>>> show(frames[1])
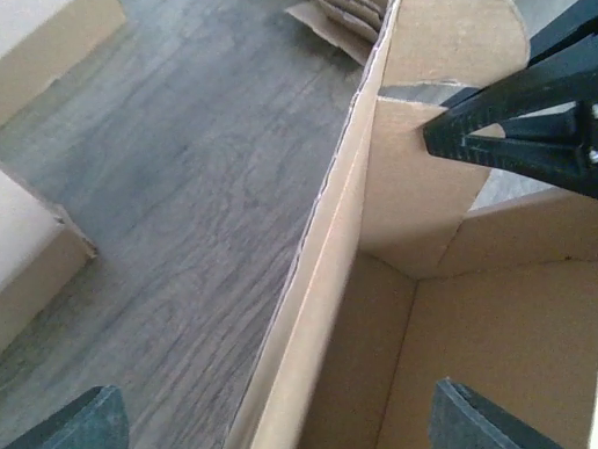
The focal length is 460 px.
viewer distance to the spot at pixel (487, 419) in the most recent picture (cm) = 7.3
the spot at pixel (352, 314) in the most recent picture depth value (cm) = 33.6
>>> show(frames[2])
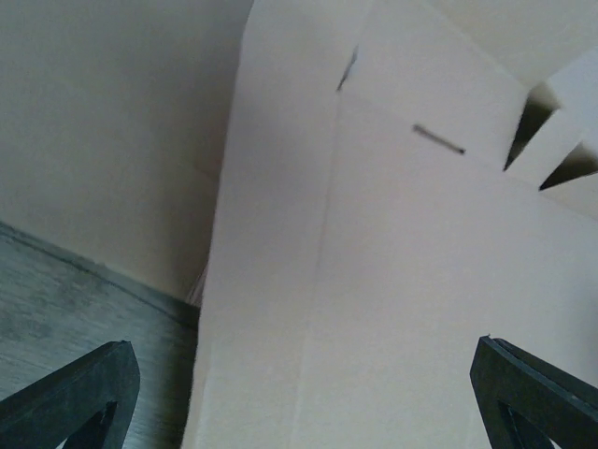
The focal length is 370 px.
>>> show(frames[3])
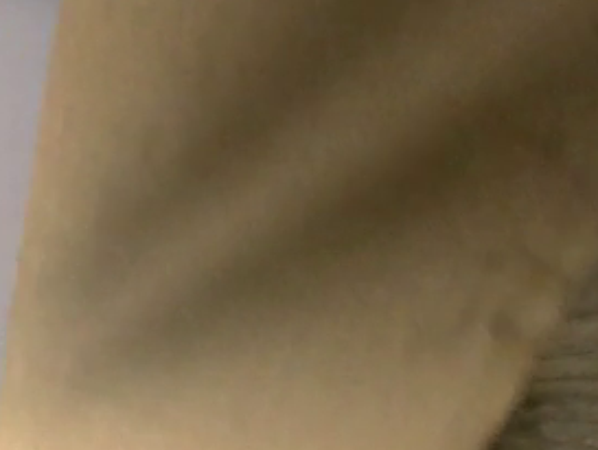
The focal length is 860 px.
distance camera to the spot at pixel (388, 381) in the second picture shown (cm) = 24.9
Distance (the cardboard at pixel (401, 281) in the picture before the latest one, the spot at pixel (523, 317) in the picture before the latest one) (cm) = 18.2
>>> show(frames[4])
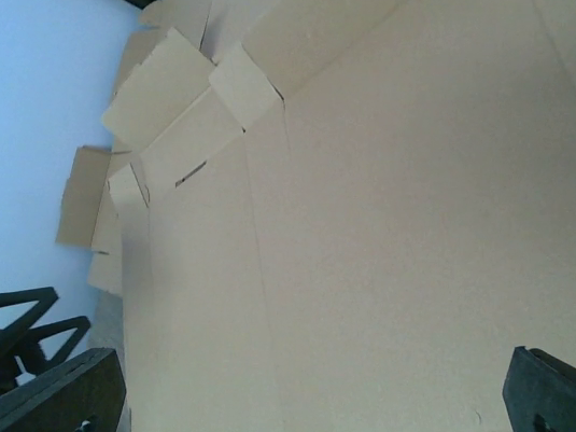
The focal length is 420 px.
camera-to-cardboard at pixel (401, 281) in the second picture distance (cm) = 26.3
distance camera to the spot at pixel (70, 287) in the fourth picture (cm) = 78.0
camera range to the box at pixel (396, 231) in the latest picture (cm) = 26.3
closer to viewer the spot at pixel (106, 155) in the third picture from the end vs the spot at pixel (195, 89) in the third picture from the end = spot at pixel (106, 155) in the third picture from the end
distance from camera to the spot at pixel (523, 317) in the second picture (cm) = 35.8
